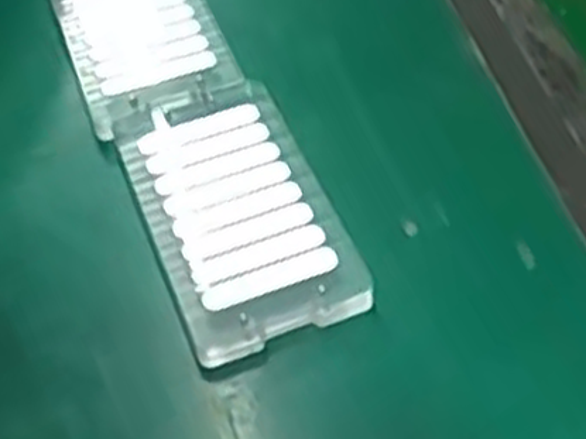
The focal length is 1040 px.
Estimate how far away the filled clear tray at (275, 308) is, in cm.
40.7
